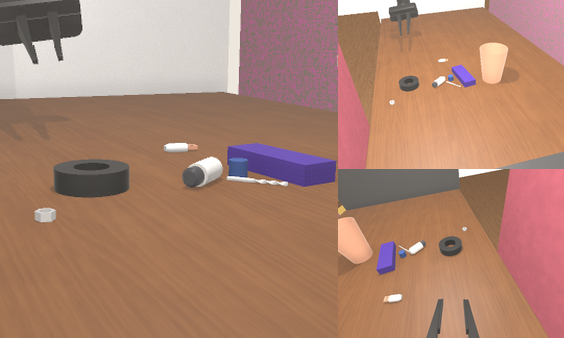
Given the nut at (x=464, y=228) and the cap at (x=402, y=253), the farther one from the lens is the nut.
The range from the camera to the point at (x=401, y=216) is 57 cm.
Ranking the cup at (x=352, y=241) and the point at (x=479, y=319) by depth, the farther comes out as the cup at (x=352, y=241).
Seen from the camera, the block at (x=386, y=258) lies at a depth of 35 cm.
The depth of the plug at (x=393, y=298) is 26 cm.
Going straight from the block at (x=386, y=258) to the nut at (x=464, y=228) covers 25 cm.
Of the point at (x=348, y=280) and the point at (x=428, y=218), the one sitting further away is the point at (x=428, y=218).
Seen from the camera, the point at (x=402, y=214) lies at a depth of 59 cm.
